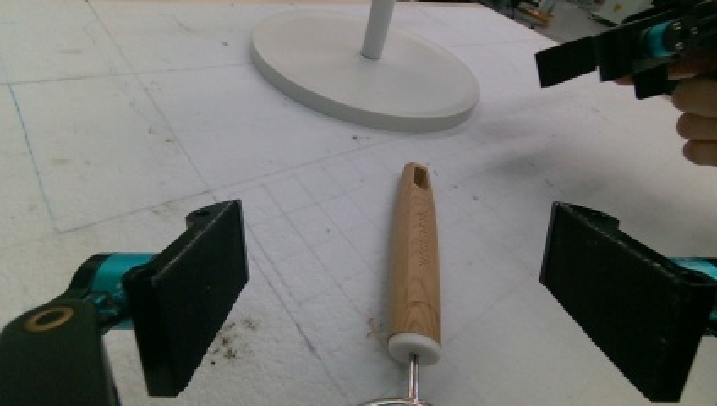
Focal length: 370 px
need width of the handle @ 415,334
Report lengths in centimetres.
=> Approximately 2.1 cm
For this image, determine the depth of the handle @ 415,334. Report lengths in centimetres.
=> Approximately 13.6 cm
